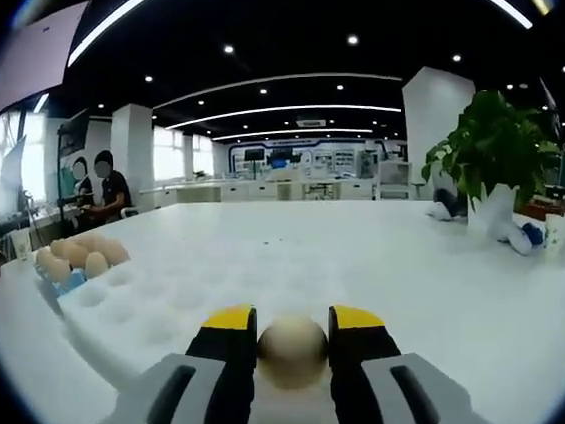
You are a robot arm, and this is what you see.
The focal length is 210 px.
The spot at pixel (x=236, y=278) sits 0.22m from the camera.
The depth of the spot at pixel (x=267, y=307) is 0.17m.
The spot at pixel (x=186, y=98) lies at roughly 3.90m from the camera.
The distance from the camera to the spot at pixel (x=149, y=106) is 3.63m.
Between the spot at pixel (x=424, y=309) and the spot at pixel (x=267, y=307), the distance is 0.16m.
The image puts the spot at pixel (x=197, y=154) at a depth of 5.57m.
